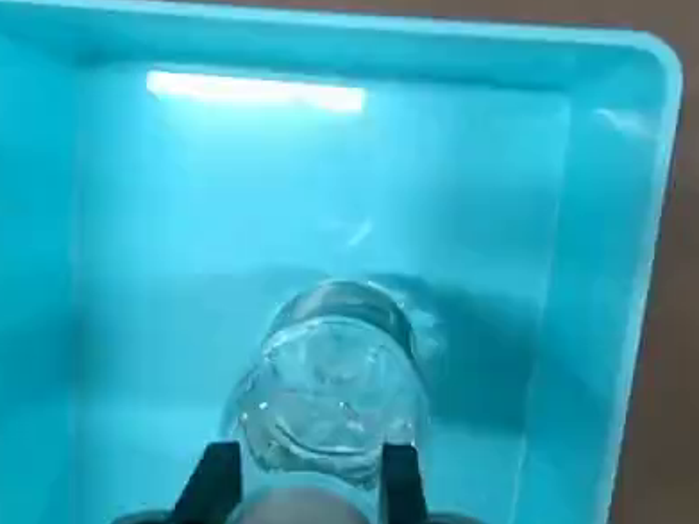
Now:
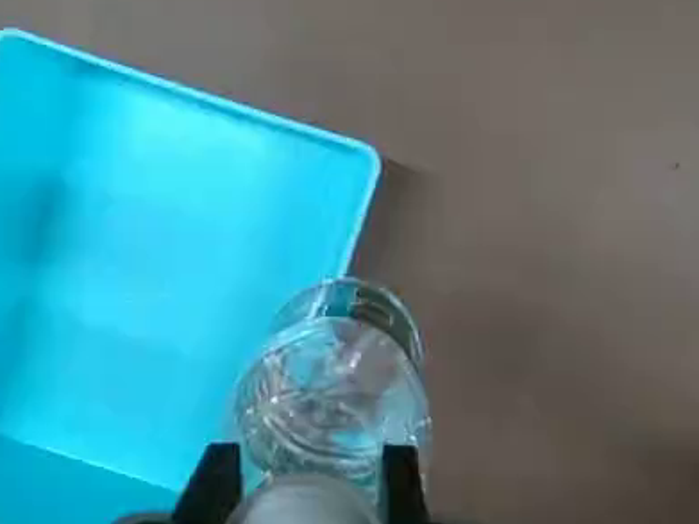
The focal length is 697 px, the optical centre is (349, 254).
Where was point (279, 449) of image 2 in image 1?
moved
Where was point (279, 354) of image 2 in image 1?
moved
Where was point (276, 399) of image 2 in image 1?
moved
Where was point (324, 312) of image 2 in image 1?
moved
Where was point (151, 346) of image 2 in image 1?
hidden
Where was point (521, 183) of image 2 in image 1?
out of view
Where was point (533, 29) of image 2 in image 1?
out of view
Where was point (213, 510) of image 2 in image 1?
on the gripper
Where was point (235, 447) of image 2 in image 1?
on the gripper
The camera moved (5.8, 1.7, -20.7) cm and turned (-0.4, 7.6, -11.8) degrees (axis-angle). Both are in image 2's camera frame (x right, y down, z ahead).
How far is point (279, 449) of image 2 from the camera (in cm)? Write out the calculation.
Match in image 1: it moved, so can't triangulate
Depth by eye ≈ 15.9 cm
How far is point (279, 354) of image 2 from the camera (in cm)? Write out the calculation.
Match in image 1: it moved, so can't triangulate
Depth by eye ≈ 18.3 cm
